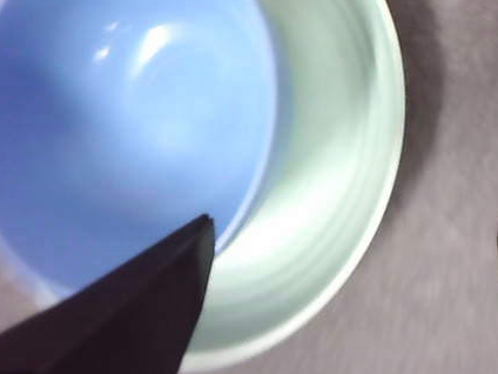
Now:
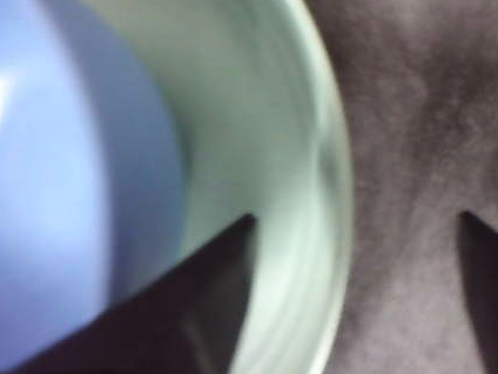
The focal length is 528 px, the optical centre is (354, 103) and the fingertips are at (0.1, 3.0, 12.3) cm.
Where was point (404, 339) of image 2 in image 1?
[432, 208]
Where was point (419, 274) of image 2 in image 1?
[442, 164]
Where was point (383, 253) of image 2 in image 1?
[417, 150]
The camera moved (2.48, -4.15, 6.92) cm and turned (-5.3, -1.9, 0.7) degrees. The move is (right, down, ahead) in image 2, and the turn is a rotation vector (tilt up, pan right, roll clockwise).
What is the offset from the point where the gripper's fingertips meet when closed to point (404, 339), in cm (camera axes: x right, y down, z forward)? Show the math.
In image 1: (432, 208)
Lens distortion: small
With the camera's turn undone = (432, 208) rotated by (5.3, 1.9, -0.7) degrees = (450, 157)
Parallax in y = 157 − 339 = -182 px
Pixels from centre = 157 − 103 = 54 px
Depth = (focal length × move down − pixels from centre × move ahead) / parallax = (528 × (-4.15) − 54 × 6.92) / (-182) = (-2191.2 − 373.68) / (-182) = -2564.88 / (-182) = 14.1 cm
Right of the camera = (x − centre x) × depth / focal length = (404 − 354) × 14.1 / 528 = 1.3 cm
Down from the camera = (y − centre y) × depth / focal length = (339 − 103) × 14.1 / 528 = 6.3 cm
From the fingertips = (right, down, depth) − fingertips = (1.3, 6.3, 14.1) − (0.1, 3.0, 12.3) = (1.2, 3.3, 1.8) cm
Between the fingers? no
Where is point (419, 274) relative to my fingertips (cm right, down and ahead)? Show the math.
In image 1: (442, 164)
Lens distortion: small
With the camera's turn undone = (442, 164) rotated by (5.3, 1.9, -0.7) degrees = (460, 114)
Parallax in y = 114 − 274 = -160 px
Pixels from centre = 114 − 103 = 11 px
Depth = (focal length × move down − pixels from centre × move ahead) / parallax = (528 × (-4.15) − 11 × 6.92) / (-160) = (-2191.2 − 76.12) / (-160) = -2267.32 / (-160) = 14.2 cm
Right of the camera = (x − centre x) × depth / focal length = (419 − 354) × 14.2 / 528 = 1.7 cm
Down from the camera = (y − centre y) × depth / focal length = (274 − 103) × 14.2 / 528 = 4.6 cm
From the fingertips = (right, down, depth) − fingertips = (1.7, 4.6, 14.2) − (0.1, 3.0, 12.3) = (1.6, 1.6, 1.9) cm
Between the fingers? no
